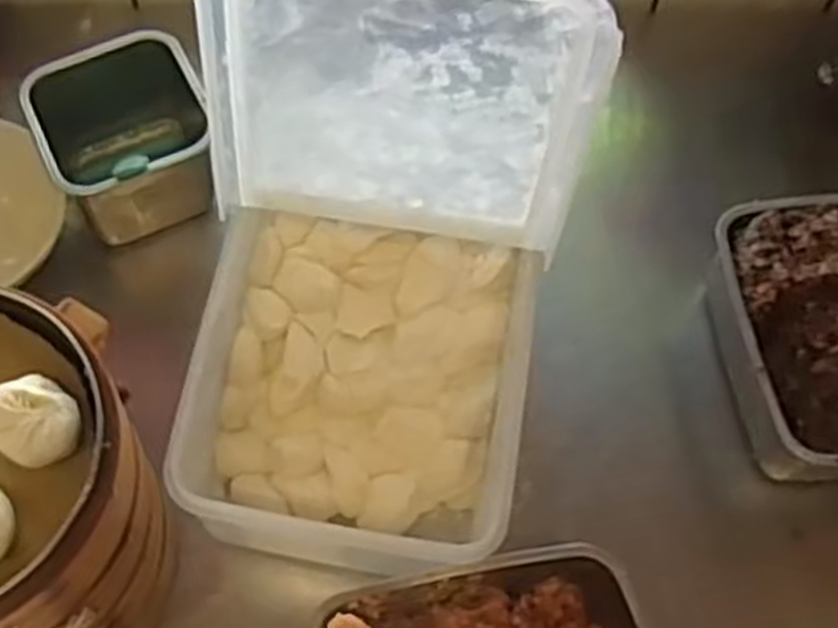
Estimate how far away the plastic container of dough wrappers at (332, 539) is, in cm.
62.9
